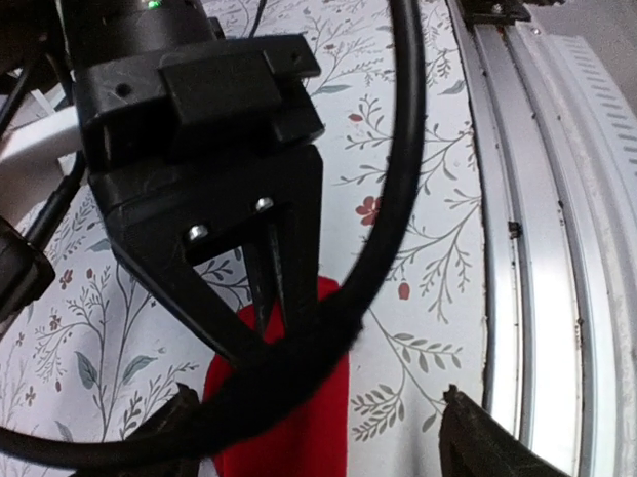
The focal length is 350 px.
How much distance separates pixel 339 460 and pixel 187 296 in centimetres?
7.6

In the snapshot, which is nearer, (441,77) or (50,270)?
(50,270)

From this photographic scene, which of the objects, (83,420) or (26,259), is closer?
(26,259)

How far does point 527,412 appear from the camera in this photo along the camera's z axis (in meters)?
0.11

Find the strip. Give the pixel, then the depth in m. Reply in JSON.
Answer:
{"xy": [296, 449], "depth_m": 0.103}

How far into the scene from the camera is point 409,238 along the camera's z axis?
0.17 meters

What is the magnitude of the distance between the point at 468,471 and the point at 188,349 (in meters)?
0.14

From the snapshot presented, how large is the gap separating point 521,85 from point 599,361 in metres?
0.19

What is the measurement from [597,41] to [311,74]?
1.071ft

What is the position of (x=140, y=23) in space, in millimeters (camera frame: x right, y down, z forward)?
(-55, -66, 84)

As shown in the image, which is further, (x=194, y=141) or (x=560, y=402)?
(x=560, y=402)

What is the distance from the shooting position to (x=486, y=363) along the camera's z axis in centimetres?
12.7

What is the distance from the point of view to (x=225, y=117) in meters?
0.07

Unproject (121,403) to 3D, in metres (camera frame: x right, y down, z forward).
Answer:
(-0.107, 0.090, 0.155)

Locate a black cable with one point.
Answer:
[404, 148]

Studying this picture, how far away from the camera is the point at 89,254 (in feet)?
0.73

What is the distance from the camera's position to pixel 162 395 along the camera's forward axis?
153 mm

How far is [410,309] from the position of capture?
5.84 inches

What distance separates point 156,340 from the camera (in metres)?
0.17

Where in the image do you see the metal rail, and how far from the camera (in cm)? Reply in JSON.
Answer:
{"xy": [548, 251], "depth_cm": 14.3}
